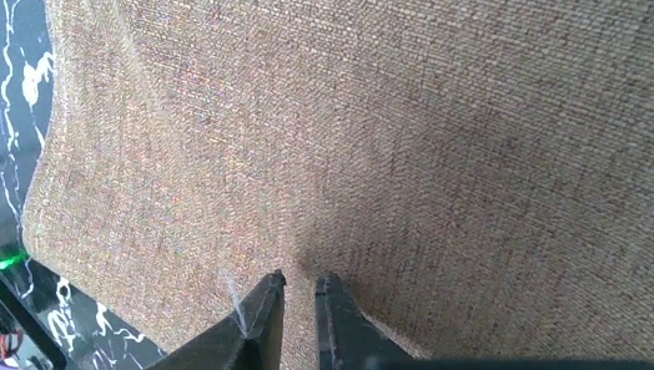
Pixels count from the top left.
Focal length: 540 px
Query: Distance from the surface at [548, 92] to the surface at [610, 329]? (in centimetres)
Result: Approximately 4.9 centimetres.
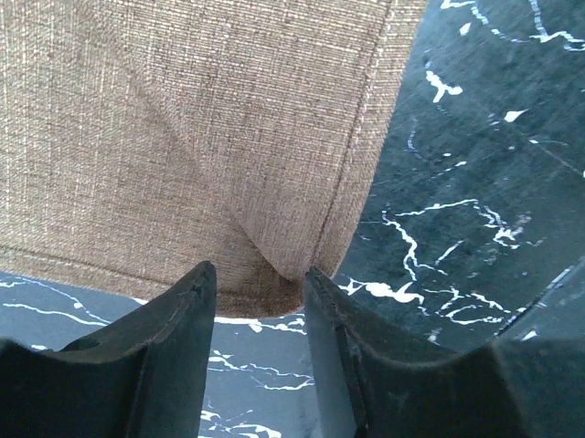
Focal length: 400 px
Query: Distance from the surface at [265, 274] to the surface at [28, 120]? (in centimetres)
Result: Approximately 10.5 centimetres.
